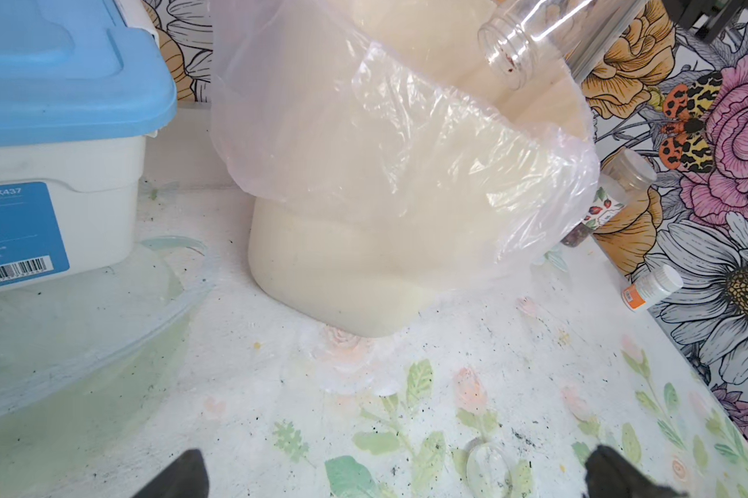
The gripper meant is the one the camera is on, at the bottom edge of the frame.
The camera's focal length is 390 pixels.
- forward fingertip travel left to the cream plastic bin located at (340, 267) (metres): 0.21
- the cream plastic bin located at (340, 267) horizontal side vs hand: left
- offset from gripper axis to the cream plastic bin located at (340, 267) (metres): left: 0.05, down: 0.06
